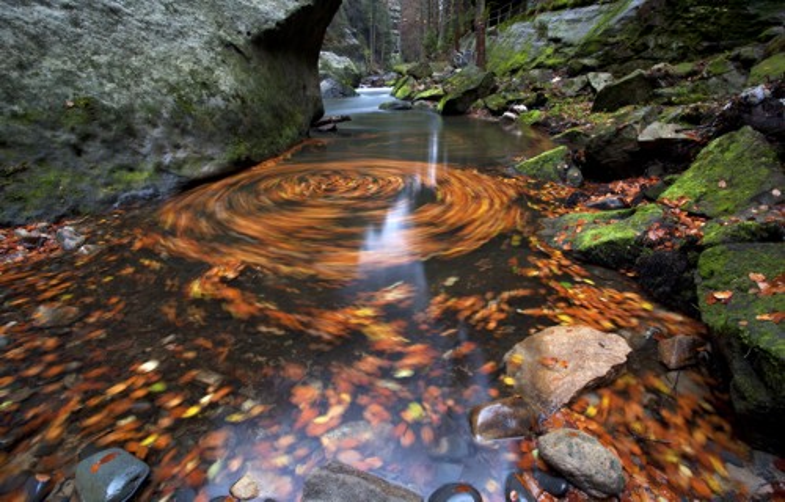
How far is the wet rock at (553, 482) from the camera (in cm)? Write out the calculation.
Edges: (533, 475), (568, 491)
Physical size ≈ 18.6 cm
Size in the image = √((568 − 533)² + (491 − 475)²) = 38 px
Focal length ≈ 390 px
Distance = focal length × physical size ÷ size in the image = 390 × 18.6 ÷ 38 = 190.9 cm
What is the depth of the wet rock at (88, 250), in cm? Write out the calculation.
Edges: (77, 249), (100, 249)
Physical size ≈ 24.1 cm
Size in the image = 100 − 77 = 23 px
Distance = focal length × physical size ÷ size in the image = 390 × 24.1 ÷ 23 = 408.7 cm
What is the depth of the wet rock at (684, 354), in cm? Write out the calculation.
Edges: (657, 347), (706, 347)
Physical size ≈ 33.3 cm
Size in the image = 706 − 657 = 49 px
Distance = focal length × physical size ÷ size in the image = 390 × 33.3 ÷ 49 = 265.0 cm
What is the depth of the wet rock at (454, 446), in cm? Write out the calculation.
Edges: (430, 449), (473, 451)
Physical size ≈ 23.5 cm
Size in the image = √((473 − 430)² + (451 − 449)²) = 43 px
Distance = focal length × physical size ÷ size in the image = 390 × 23.5 ÷ 43 = 213.1 cm
